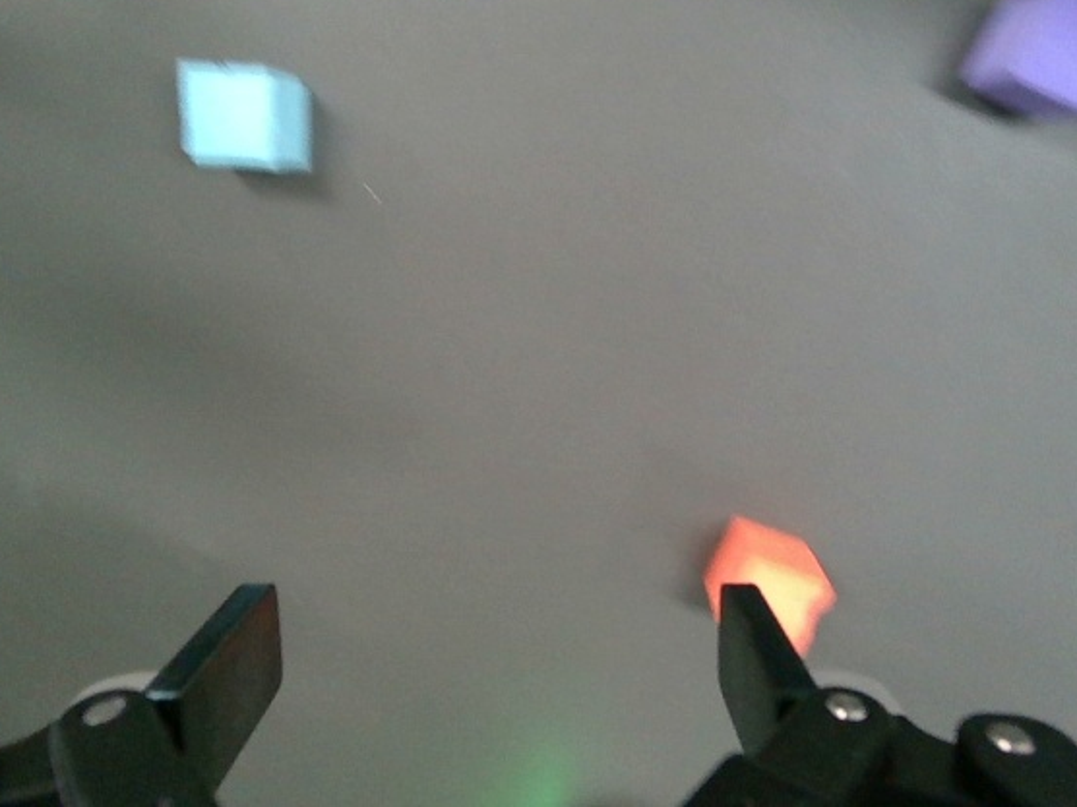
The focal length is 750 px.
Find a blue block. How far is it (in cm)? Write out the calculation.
Pixel: (246, 115)
Opposite edges: (181, 117), (310, 117)
Apparent span = 310 − 181 = 129 px
Real span ≈ 8.6 cm
Distance from the camera = focal length × real span ÷ apparent span = 750 × 8.6 ÷ 129 = 50.0 cm
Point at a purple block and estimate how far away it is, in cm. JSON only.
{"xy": [1060, 47], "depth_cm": 45.4}
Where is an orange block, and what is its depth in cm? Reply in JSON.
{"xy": [764, 556], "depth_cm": 55.9}
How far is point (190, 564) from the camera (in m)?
0.634
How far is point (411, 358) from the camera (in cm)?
58.1
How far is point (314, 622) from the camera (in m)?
0.638
